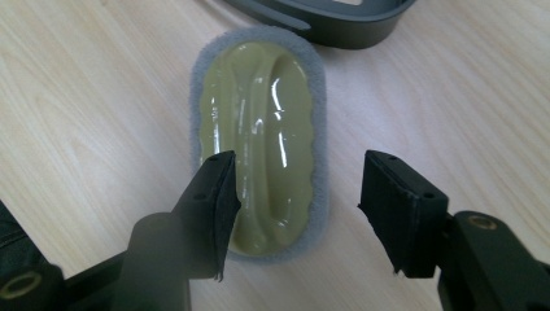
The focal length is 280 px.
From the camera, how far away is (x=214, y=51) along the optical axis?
0.521ft

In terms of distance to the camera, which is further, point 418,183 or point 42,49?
point 42,49

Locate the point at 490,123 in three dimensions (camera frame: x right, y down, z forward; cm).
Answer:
(13.2, -1.9, 17.1)

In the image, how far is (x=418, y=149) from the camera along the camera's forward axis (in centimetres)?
17.5

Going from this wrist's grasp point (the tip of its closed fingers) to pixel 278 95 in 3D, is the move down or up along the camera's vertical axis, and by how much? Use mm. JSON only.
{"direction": "up", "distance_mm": 38}

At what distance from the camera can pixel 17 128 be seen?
0.648ft

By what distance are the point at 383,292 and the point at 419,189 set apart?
139mm

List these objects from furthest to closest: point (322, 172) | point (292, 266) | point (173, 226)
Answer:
point (292, 266)
point (322, 172)
point (173, 226)

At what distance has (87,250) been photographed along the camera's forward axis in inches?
7.70

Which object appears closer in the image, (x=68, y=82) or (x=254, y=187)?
(x=254, y=187)

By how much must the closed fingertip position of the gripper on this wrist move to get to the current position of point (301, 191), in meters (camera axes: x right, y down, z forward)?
(0.006, 0.013, 0.039)

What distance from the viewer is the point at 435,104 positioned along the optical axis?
0.17m

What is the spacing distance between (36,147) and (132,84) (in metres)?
0.08

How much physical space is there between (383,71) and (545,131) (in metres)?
0.10

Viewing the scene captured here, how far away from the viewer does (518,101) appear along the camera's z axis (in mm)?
168

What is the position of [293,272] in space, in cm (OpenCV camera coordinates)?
(1.3, 7.8, 18.6)

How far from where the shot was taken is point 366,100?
0.580 feet

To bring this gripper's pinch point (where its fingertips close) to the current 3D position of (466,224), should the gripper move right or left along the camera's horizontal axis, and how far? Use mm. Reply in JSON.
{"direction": "right", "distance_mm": 35}

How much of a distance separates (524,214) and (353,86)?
131mm

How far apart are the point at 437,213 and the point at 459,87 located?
0.448ft

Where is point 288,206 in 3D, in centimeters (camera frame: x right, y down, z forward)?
(0.7, 2.7, 14.9)

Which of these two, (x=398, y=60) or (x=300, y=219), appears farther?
(x=398, y=60)

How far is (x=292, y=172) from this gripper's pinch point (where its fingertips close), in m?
0.04

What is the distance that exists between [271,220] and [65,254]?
0.16 m

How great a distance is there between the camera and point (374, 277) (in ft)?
0.60

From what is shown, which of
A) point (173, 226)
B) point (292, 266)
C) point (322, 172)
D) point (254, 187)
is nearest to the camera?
point (173, 226)

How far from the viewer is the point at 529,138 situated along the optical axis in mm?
169
